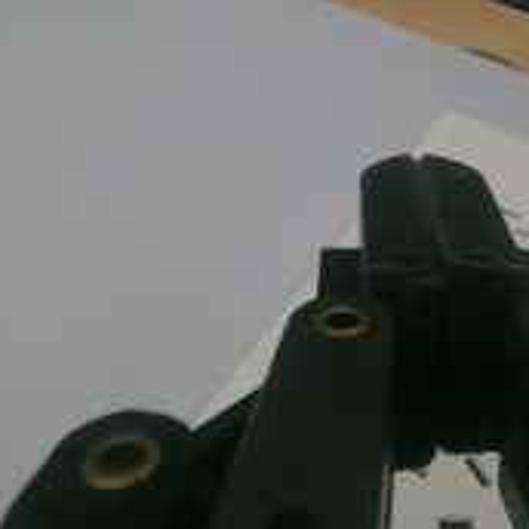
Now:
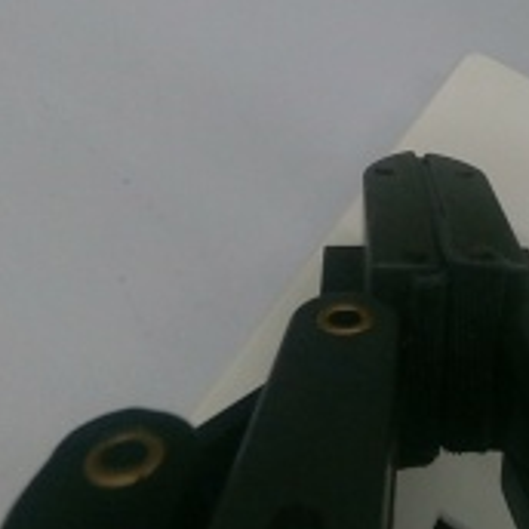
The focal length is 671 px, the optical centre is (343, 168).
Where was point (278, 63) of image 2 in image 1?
[334, 134]
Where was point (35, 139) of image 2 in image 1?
[203, 176]
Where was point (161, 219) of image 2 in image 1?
[281, 211]
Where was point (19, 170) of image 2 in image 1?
[197, 191]
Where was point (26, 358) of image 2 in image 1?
[219, 275]
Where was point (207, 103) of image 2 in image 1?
[297, 155]
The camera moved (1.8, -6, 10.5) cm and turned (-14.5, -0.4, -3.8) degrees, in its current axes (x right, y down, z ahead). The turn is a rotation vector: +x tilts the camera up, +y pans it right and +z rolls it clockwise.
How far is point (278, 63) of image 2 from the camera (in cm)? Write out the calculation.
In image 1: (334, 134)
Lens distortion: small
Corrected for the turn = (334, 134) rotated by (14.5, 0.4, 3.8) degrees = (347, -43)
Disparity in y = -43 − 63 = -106 px
Pixels from centre = -43 − 168 = -211 px
Depth = (focal length × move down − pixels from centre × move ahead) / disparity = (671 × (-6) − (-211) × 10.5) / (-106) = (-4026 − (-2215.5)) / (-106) = -1810.5 / (-106) = 17.1 cm
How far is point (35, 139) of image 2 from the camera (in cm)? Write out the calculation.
In image 1: (203, 176)
Lens distortion: small
Corrected for the turn = (203, 176) rotated by (14.5, 0.4, 3.8) degrees = (209, -6)
Disparity in x = 209 − 35 = 174 px
Pixels from centre = 209 − 343 = -134 px
Depth = (focal length × move right − pixels from centre × move ahead) / disparity = (671 × 1.8 − (-134) × 10.5) / 174 = (1207.8 − (-1407)) / 174 = 2614.8 / 174 = 15.0 cm
